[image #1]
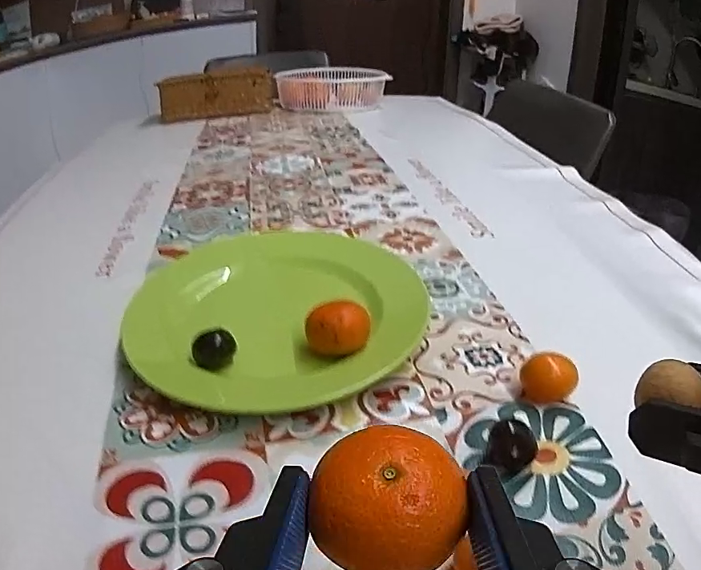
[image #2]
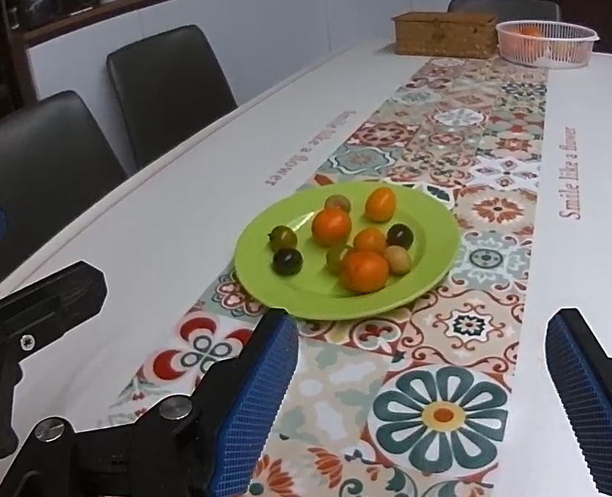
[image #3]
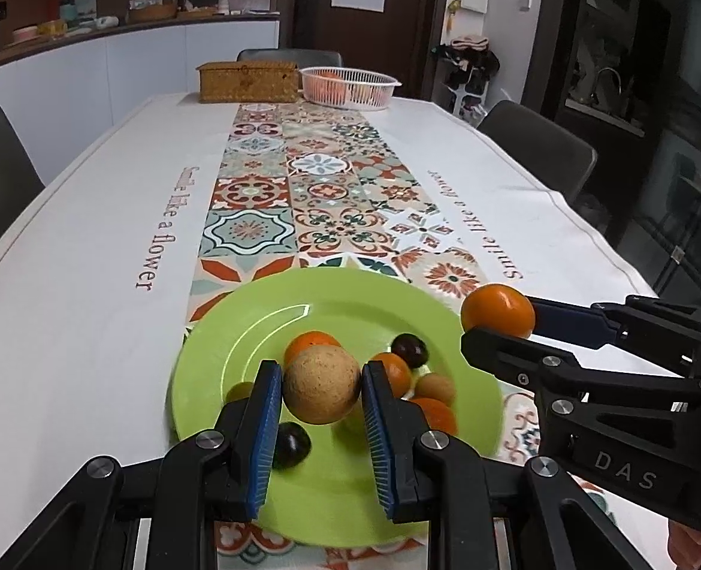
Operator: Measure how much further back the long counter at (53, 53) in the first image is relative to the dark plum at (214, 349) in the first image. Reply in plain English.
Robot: The long counter at (53, 53) in the first image sits 129.5 cm further back.
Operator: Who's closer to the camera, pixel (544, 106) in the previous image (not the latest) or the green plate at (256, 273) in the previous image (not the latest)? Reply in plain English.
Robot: The green plate at (256, 273) in the previous image (not the latest).
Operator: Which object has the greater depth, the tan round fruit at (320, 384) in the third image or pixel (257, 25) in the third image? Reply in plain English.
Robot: That would be pixel (257, 25) in the third image.
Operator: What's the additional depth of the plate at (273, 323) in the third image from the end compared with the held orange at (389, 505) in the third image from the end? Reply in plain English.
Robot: Roughly 24.7 cm farther from the camera.
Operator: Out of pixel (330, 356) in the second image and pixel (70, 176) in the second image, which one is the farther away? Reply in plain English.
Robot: Pixel (70, 176) in the second image, I'd say.
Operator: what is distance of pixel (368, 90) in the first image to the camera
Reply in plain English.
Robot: 104.3 cm, roughly.
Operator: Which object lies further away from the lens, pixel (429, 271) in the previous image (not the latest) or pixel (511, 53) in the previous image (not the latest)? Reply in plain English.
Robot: Pixel (511, 53) in the previous image (not the latest), by depth.
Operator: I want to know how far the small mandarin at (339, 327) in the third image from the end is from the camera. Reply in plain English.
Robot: It's 29.4 cm away.
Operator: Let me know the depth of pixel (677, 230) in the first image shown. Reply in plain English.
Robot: Roughly 197.1 cm.
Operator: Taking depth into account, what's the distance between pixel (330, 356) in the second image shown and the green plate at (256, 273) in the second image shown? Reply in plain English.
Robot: Roughly 11.5 cm in a straight line.
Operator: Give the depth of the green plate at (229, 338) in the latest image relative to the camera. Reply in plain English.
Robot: It's about 24.5 cm away.
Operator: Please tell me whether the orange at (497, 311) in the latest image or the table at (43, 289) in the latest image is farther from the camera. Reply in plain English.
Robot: Farther: the table
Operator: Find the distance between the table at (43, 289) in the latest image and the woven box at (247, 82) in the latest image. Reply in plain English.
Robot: Just about 72.6 cm.
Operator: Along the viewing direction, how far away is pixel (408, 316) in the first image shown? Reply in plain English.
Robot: It's 32.9 cm away.
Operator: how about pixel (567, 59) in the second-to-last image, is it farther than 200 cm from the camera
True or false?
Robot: False
